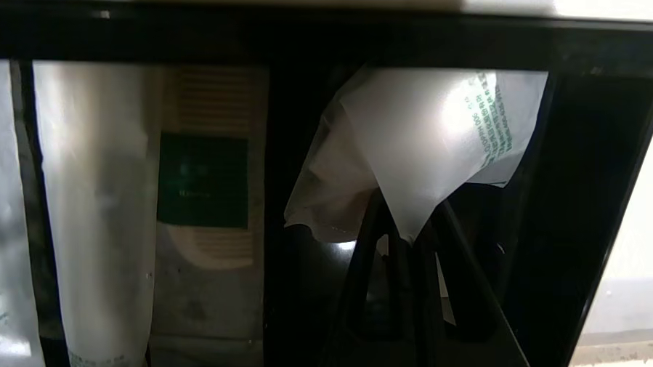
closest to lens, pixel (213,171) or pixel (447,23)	pixel (447,23)
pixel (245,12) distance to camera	0.071 m
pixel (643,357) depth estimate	0.202 m
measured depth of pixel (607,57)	0.076 m
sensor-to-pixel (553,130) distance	0.131 m
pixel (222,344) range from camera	0.163 m
